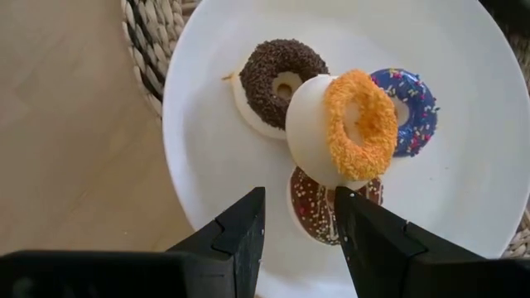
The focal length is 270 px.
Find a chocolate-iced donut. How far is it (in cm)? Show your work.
Location: (284, 63)
Edge pixels: (247, 122), (301, 42)
Apparent size = √((301 - 247)² + (122 - 42)²) = 97 px
Actual size ≈ 4.7 cm
Depth = focal length × actual size / apparent size = 270 × 4.7 / 97 = 13.1 cm
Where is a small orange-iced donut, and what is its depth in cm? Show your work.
Location: (361, 156)
Edge pixels: (357, 70), (365, 179)
Apparent size = √((365 - 357)² + (179 - 70)²) = 109 px
Actual size ≈ 4.3 cm
Depth = focal length × actual size / apparent size = 270 × 4.3 / 109 = 10.7 cm
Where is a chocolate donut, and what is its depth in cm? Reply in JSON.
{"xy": [311, 198], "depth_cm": 12.8}
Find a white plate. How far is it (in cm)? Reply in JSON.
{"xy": [457, 187], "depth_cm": 16.0}
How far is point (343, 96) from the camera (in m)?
0.101
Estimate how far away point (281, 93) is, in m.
0.132
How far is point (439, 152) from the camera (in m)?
0.164
